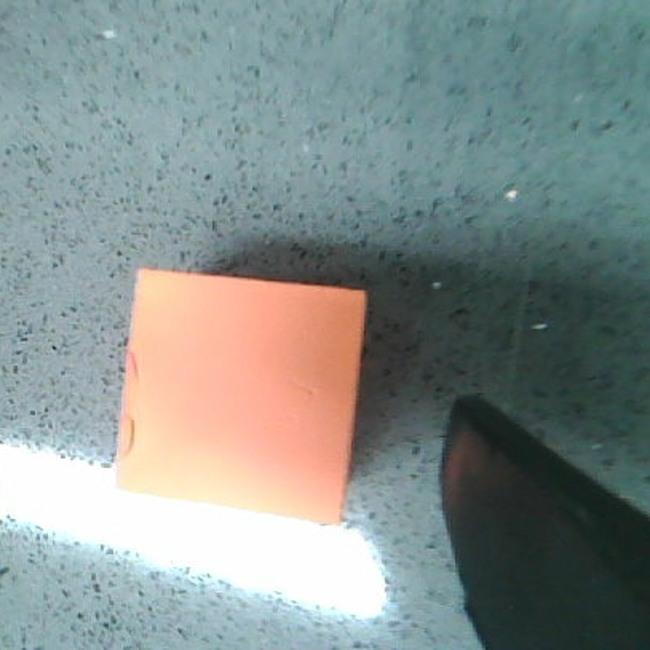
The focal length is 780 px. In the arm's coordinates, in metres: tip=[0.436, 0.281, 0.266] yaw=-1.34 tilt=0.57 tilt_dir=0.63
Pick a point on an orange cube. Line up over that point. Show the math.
Orange cube: at (241, 366)
Going straight down, the gripper lands at: (318, 426)
Gap right in the picture: about -0.019 m
Gap up in the picture: about 0.015 m
Picture right, in the arm's axes = (cos(yaw), sin(yaw)) = (cos(-1.34), sin(-1.34)) = (0.229, -0.973)
Picture up, in the arm's axes = (-sin(yaw), cos(yaw)) = (0.973, 0.229)
Move = gap right * picture right + gap up * picture up = -0.019 * (0.229, -0.973) + 0.015 * (0.973, 0.229) = (0.010, 0.022) m
New position = tip + move = (0.436, 0.281) + (0.010, 0.022) = (0.446, 0.303) m
Length of the move = sqrt(0.010^2 + 0.022^2) = 0.024 m
Lined up before the move (within 0.02 m)? 0.024 >= 0.02, so no
